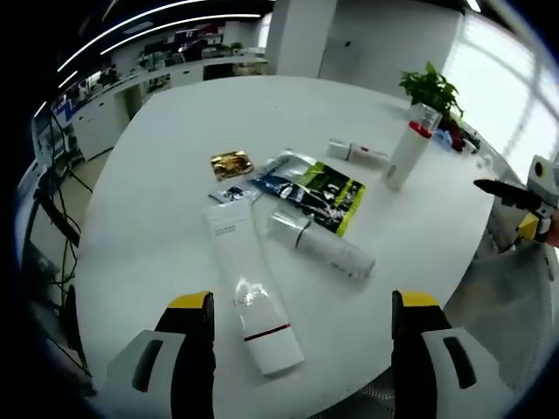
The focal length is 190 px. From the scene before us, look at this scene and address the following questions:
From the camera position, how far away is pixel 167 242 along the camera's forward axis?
0.585 ft

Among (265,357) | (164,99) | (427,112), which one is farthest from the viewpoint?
(164,99)

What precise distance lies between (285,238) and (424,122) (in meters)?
0.268

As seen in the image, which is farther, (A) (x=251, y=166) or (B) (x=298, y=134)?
(B) (x=298, y=134)

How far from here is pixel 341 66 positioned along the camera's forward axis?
2.280 m

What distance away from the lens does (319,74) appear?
268.3 cm

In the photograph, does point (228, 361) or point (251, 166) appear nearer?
point (228, 361)

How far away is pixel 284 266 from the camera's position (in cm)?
18.9

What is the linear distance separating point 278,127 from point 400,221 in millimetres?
315

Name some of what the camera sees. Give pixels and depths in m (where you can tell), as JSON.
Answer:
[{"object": "long white tube", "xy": [249, 292], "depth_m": 0.140}, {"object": "clear silvery bottle", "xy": [323, 249]}, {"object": "red collar", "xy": [419, 129], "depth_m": 0.215}, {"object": "potted plant", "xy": [434, 90]}, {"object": "green-black sachet", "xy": [316, 192], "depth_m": 0.261}, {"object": "round white table", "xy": [166, 113], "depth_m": 0.393}]

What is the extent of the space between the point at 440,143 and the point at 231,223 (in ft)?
2.981

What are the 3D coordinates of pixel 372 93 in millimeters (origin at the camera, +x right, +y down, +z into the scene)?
(512, -827, 989)

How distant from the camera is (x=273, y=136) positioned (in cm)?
34.9

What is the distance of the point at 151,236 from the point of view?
177 millimetres

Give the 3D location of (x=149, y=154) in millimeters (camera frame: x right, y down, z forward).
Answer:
(-300, -124, 271)

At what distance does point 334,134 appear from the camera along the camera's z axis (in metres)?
0.400

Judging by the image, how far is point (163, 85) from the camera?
2.288 m

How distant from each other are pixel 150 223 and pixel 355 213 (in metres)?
0.284
